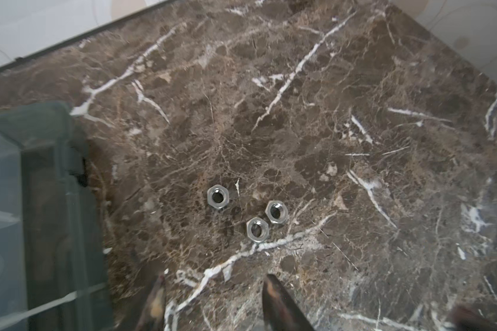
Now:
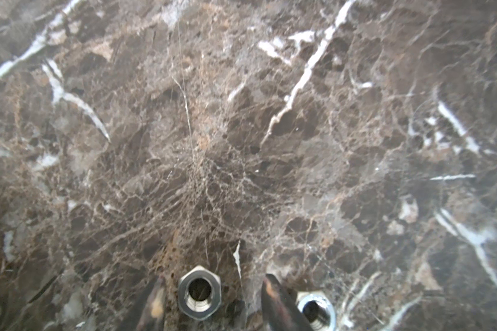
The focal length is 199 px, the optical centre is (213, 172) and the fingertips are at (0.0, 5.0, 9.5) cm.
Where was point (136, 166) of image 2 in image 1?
[183, 137]
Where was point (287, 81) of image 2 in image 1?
[267, 99]
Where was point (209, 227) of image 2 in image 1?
[222, 170]
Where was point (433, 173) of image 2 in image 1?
[346, 151]
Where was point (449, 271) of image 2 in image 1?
[352, 201]
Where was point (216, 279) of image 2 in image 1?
[226, 192]
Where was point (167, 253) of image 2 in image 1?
[200, 181]
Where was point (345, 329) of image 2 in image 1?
[295, 225]
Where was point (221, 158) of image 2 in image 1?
[230, 136]
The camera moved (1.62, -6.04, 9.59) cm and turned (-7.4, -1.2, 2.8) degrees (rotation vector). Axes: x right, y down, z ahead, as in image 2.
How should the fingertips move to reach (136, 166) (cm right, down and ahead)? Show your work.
In image 1: (183, 137)
Lens distortion: small, but non-square pixels can throw off triangulation
Depth ~ 12.3 cm
Right of the camera = (x - centre x) * depth / focal length = (136 - 213) * 12.3 / 199 = -4.8 cm
Down from the camera = (y - centre y) * depth / focal length = (166 - 172) * 12.3 / 199 = -0.4 cm
From the fingertips = (right, down, depth) - fingertips = (-4.8, -0.4, 12.3) - (0.0, 5.0, 9.5) = (-4.8, -5.4, 2.8) cm
Between the fingers? no
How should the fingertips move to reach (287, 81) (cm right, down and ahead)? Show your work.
In image 1: (267, 99)
Lens distortion: small
Without the rotation = (267, 99) rotated by (7.4, 1.2, -2.8) degrees = (270, 65)
Disparity in x = 270 - 287 = -17 px
Pixels from centre = 270 - 213 = 57 px
Depth = (focal length * move right - pixels from centre * move ahead) / disparity = (199 * 1.62 - 57 * 9.59) / (-17) = (322.38 - 546.63) / (-17) = -224.25 / (-17) = 13.2 cm
Right of the camera ~ 4.9 cm
Down from the camera ~ -5.6 cm
From the fingertips = (right, down, depth) - fingertips = (4.9, -5.6, 13.2) - (0.0, 5.0, 9.5) = (4.9, -10.6, 3.7) cm
Between the fingers? no
